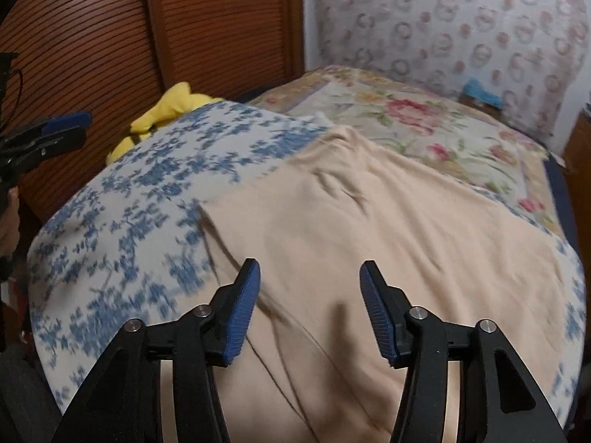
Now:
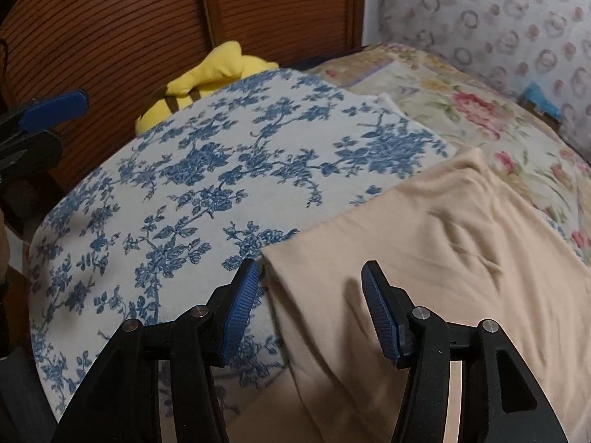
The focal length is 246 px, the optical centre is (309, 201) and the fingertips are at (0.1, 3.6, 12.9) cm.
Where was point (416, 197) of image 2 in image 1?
[300, 165]
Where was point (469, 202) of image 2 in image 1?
[334, 158]
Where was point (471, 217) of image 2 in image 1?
[336, 167]
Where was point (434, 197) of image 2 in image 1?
[312, 162]
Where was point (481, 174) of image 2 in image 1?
[347, 141]
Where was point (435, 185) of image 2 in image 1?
[312, 154]
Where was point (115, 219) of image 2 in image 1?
[102, 215]
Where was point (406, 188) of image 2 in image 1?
[292, 161]
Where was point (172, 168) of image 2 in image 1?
[142, 177]
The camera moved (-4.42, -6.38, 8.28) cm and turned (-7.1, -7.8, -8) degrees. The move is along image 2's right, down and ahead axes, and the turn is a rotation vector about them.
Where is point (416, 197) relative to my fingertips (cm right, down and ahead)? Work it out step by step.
Match in image 1: (300, 165)
Lens distortion: too large to triangulate
Depth ≈ 16.1 cm
Right of the camera ≈ 7.5 cm
Down from the camera ≈ -0.2 cm
From the fingertips = (right, down, depth) − fingertips = (7.5, -0.2, 16.1) − (0.1, 3.6, 12.9) = (7.4, -3.8, 3.2) cm
Between the fingers? no
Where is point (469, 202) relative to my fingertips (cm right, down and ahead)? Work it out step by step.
Match in image 1: (334, 158)
Lens distortion: too large to triangulate
Depth ≈ 14.2 cm
Right of the camera ≈ 10.9 cm
Down from the camera ≈ 0.1 cm
From the fingertips = (right, down, depth) − fingertips = (10.9, 0.1, 14.2) − (0.1, 3.6, 12.9) = (10.8, -3.5, 1.3) cm
Between the fingers? no
